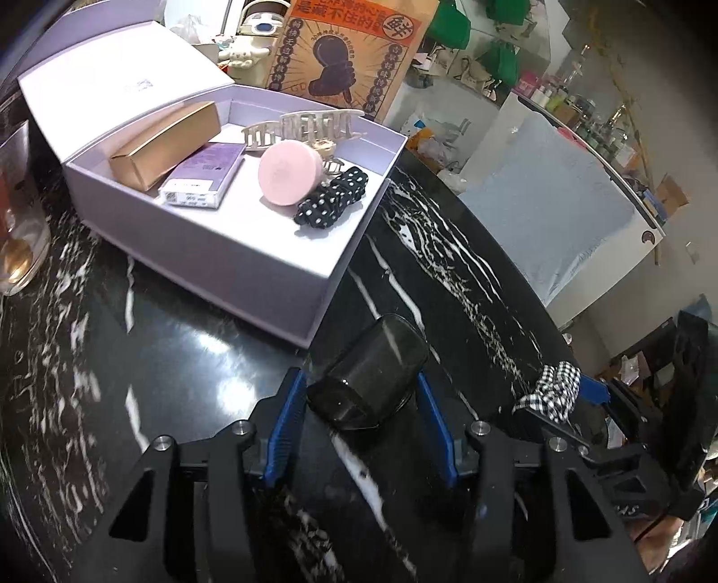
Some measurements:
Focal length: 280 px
Query: Could you figure out which of point column 463, row 291 and the dark smoky case at column 370, row 375 is farther away?
Result: point column 463, row 291
Query: What's the camera's distance to point column 222, row 241?
Result: 10.3 cm
Query: Point column 519, row 182: how much farther than point column 295, row 333?
Result: 49.8 cm
Query: Say the depth of point column 529, row 189.
Result: 62.4 cm
Query: What distance separates point column 587, row 358 from the camera?
Result: 134.3 cm
Query: Point column 414, row 134 is how far from the camera?
Result: 172.0 cm
